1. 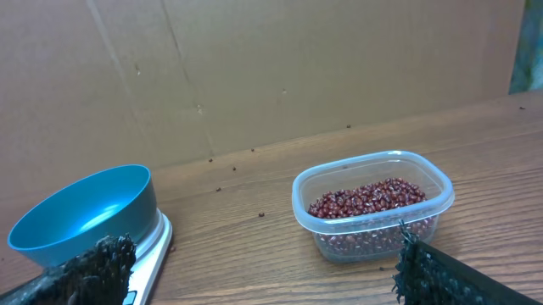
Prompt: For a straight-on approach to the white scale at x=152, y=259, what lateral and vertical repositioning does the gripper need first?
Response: It needs 5.9 inches to the left and 7.7 inches down.

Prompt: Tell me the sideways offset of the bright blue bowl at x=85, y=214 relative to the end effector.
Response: 11.0 inches to the left, more or less.

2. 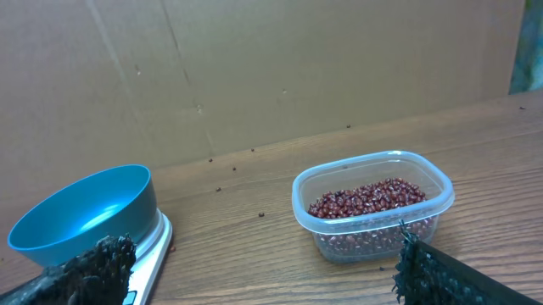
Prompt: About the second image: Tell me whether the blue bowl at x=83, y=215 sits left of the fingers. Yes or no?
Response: yes

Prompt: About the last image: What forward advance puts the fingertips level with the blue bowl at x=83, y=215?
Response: Approx. 10.2 inches.

